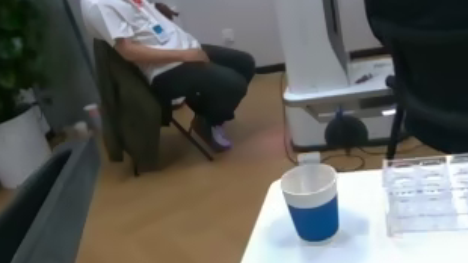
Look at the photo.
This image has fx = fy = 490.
(1) longest dimension the paper cup at (310, 182)
Solution: about 103 mm
(2) How far away from the viewer does the paper cup at (310, 182) sit?
Solution: about 667 mm
(3) What does the paper cup at (310, 182) measure across?
Solution: about 65 mm
